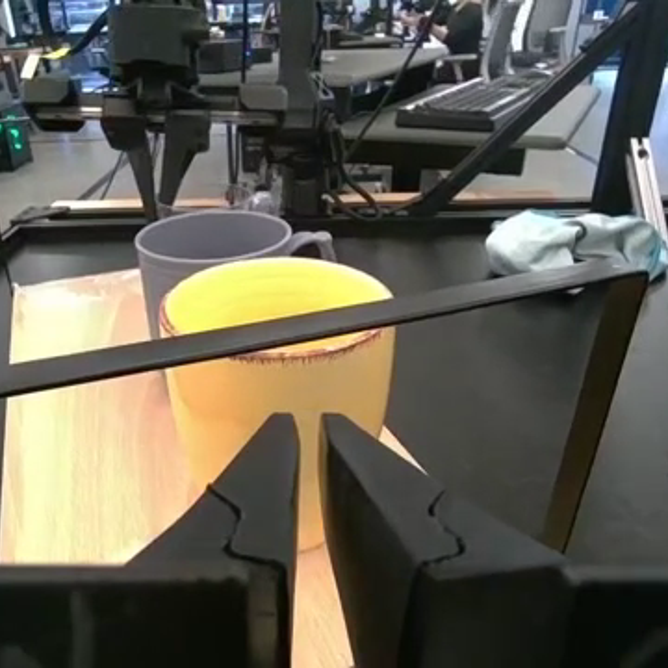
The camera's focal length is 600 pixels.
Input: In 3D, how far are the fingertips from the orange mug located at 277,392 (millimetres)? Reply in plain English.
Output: The separation between the fingertips and the orange mug located at 277,392 measures 86 mm.
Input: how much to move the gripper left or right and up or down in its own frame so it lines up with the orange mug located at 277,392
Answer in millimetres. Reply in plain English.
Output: The in-plane displacement from the gripper axis to the orange mug located at 277,392 amounts to 3 mm left and 28 mm down.
